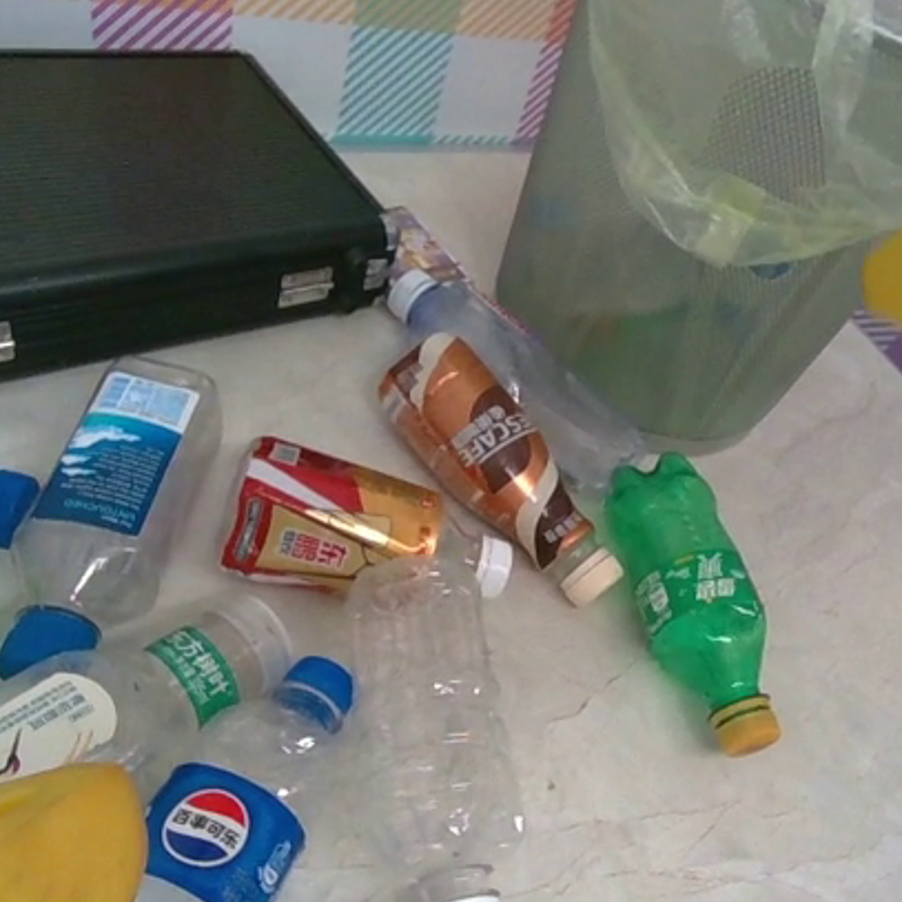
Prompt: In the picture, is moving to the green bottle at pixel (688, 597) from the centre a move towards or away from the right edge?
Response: towards

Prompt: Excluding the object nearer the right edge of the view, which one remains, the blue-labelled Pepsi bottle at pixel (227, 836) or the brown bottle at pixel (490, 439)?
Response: the blue-labelled Pepsi bottle

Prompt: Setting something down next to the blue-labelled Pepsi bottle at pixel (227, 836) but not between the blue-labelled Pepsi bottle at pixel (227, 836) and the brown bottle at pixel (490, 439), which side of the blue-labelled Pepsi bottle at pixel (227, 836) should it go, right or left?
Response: left

